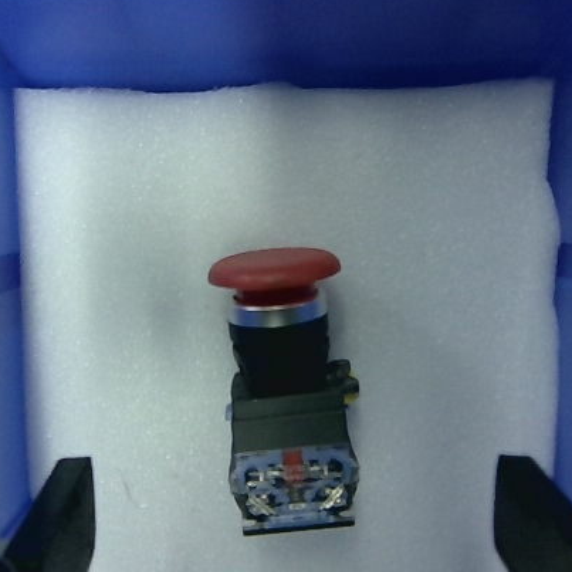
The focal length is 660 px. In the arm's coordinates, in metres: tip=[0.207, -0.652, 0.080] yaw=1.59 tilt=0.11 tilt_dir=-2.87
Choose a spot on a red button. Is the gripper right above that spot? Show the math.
Red button: at (281, 386)
Spot straight below the gripper: (296, 436)
Offset right in the image: about -0.004 m
Offset up in the image: about 0.013 m
Image right, in the arm's axes = (cos(yaw), sin(yaw)) = (cos(1.59), sin(1.59)) = (-0.019, 1.000)
Image up, in the arm's axes = (-sin(yaw), cos(yaw)) = (-1.000, -0.019)
Move = offset right * image right + offset up * image up = -0.004 * (-0.019, 1.000) + 0.013 * (-1.000, -0.019) = (-0.013, -0.004) m
Goal = tip + move = (0.207, -0.652) + (-0.013, -0.004) = (0.194, -0.656) m
Distance to move = sqrt((-0.013)^2 + (-0.004)^2) = 0.014 m
Lined up (within 0.02 m)? 0.014 < 0.02, so yes
